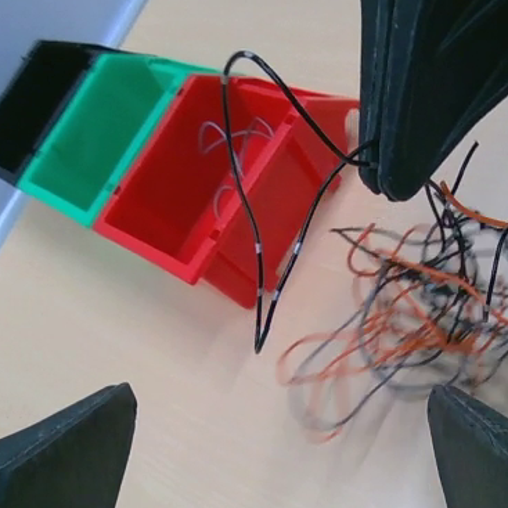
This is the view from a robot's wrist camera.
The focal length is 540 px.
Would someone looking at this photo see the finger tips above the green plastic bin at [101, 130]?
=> no
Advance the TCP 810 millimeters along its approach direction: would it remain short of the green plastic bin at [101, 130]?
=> no
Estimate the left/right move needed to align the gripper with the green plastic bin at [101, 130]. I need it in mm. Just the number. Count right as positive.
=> -174
